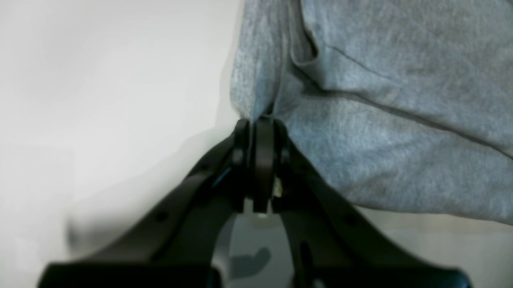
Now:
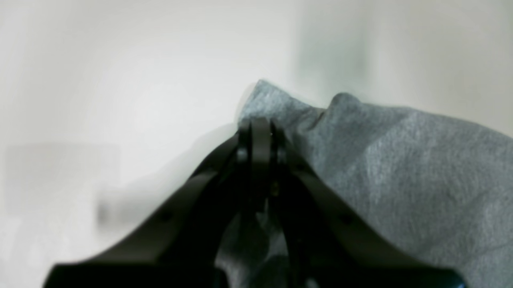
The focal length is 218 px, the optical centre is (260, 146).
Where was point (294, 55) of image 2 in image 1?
out of view
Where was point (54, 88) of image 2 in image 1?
out of view
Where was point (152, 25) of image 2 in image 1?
out of view
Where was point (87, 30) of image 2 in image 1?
out of view
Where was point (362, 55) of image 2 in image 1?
out of view
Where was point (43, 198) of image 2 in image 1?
out of view
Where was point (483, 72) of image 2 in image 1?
out of view
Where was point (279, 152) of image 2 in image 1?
on the gripper
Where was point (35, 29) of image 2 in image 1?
out of view
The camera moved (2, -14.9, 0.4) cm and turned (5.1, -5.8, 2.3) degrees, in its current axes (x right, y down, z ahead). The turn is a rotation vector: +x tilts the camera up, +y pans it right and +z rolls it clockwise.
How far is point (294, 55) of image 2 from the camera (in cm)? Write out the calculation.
Match in image 1: out of view, so can't triangulate
Depth ≈ 12.8 cm
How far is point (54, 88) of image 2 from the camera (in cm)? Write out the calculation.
Match in image 1: out of view, so can't triangulate
Depth ≈ 10.7 cm
